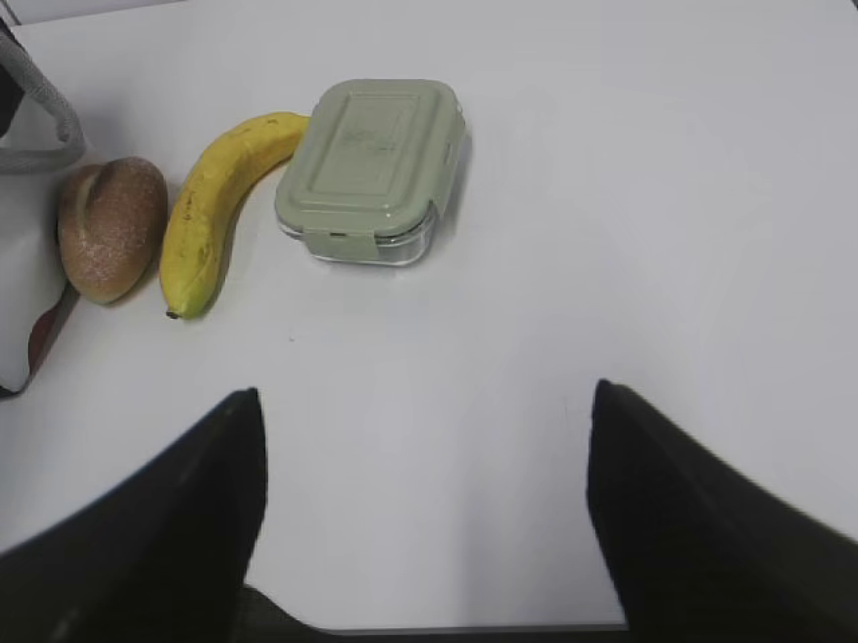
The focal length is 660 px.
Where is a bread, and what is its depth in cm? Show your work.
Position in the image: (111, 221)
Opposite edges: (112, 161), (112, 300)
Size in pixels = 300 − 161 = 139 px
True size ≈ 9.7 cm
Distance = focal length × true size ÷ size in pixels = 660 × 9.7 ÷ 139 = 46.1 cm
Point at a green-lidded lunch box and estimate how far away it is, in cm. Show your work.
Position in the image: (368, 180)
Opposite edges: (298, 149), (450, 188)
Size in pixels = √((450 − 298)² + (188 − 149)²) = 157 px
True size ≈ 10.5 cm
Distance = focal length × true size ÷ size in pixels = 660 × 10.5 ÷ 157 = 44.1 cm
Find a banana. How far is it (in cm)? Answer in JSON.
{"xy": [246, 153], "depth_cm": 48.7}
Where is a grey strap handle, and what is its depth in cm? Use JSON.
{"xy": [16, 161], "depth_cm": 39.7}
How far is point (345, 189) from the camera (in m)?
0.407
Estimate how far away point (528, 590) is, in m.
0.316
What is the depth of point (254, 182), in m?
0.512
